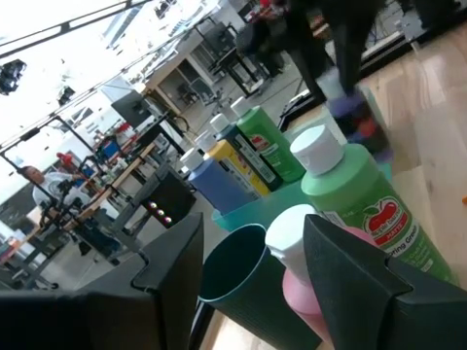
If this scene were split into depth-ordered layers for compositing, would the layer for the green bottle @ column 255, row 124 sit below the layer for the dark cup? Yes.
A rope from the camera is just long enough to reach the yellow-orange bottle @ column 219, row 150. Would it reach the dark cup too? Yes.
